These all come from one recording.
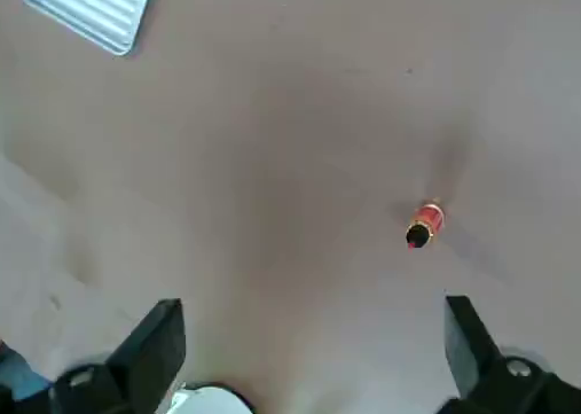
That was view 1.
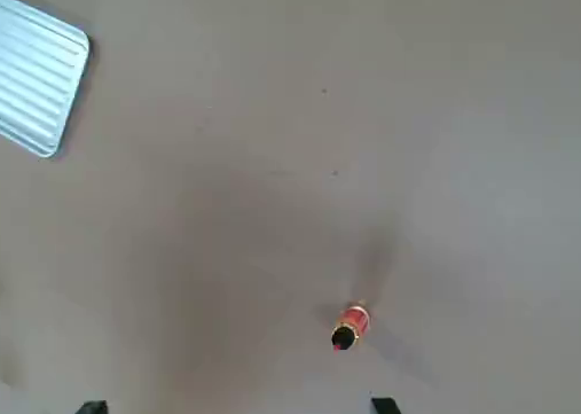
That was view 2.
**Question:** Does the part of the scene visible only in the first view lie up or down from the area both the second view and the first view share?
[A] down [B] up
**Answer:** [A] down

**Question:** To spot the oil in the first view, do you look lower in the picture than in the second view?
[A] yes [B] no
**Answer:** [B] no

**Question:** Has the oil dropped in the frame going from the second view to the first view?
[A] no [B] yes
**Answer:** [A] no

